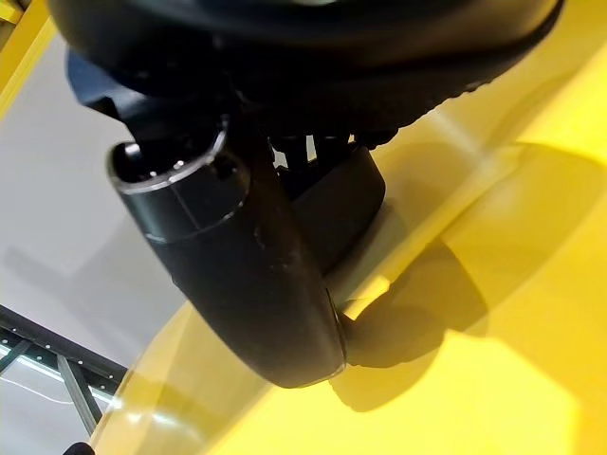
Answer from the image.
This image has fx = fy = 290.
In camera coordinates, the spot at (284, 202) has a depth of 6.8 centimeters.
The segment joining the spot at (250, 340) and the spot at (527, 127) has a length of 13.1 centimeters.
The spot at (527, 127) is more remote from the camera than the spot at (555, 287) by 2.8 centimeters.
